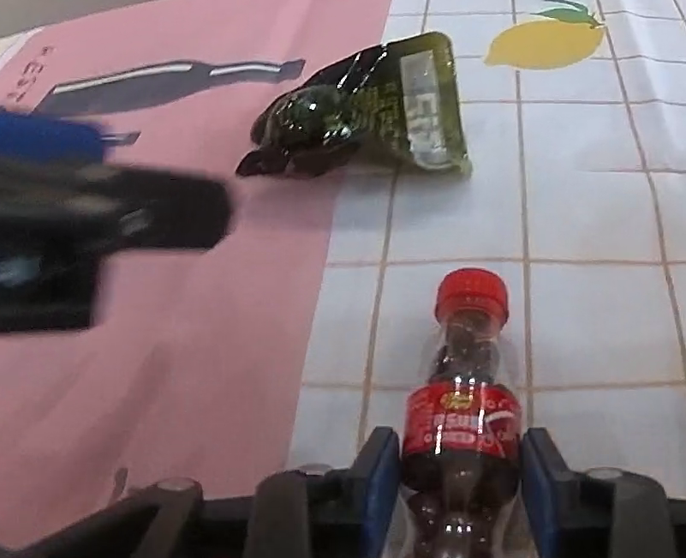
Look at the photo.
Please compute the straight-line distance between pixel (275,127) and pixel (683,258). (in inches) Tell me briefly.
6.6 in
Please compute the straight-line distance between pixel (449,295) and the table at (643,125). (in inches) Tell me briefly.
5.9 in
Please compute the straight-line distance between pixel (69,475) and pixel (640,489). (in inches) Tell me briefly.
7.1 in
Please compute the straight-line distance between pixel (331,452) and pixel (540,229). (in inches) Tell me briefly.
4.3 in
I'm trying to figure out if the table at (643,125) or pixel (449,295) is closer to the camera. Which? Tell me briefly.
That would be pixel (449,295).
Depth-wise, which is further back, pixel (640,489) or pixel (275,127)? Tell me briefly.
Pixel (275,127).
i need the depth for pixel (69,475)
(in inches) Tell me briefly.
Approximately 7.8 in.
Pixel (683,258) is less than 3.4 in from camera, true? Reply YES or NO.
NO
